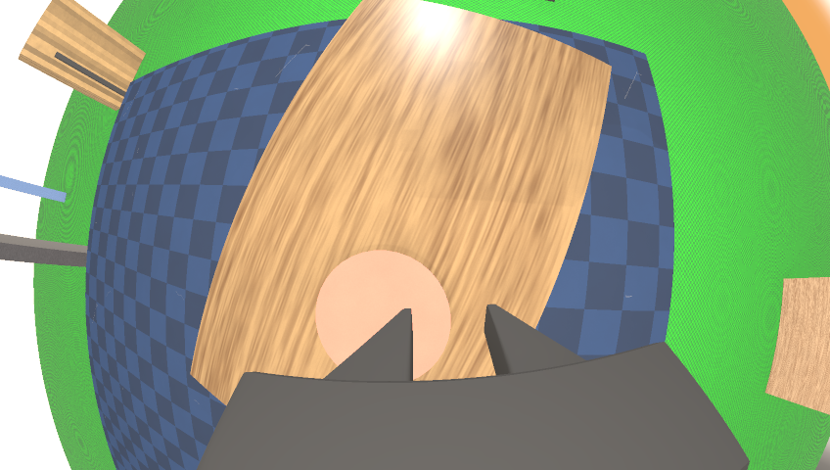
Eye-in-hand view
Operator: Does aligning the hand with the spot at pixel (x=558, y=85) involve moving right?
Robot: yes
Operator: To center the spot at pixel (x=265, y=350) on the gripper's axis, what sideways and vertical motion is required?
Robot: left 124 mm, down 83 mm
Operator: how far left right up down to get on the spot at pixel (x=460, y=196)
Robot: right 17 mm, up 20 mm
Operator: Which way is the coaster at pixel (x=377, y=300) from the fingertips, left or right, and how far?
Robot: left 36 mm
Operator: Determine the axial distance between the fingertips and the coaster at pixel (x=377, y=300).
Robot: ~66 mm
